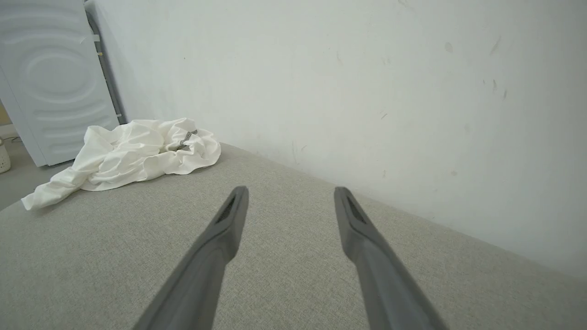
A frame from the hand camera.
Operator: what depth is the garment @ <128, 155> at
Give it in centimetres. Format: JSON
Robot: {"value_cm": 40.7}
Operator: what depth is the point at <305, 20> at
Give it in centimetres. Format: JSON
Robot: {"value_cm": 49.6}
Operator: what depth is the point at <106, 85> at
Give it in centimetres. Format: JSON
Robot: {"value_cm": 136.6}
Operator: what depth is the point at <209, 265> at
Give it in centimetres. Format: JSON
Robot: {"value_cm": 7.3}
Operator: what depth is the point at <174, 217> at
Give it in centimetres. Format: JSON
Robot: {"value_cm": 32.8}
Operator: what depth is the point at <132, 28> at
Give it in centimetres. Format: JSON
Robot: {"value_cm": 103.3}
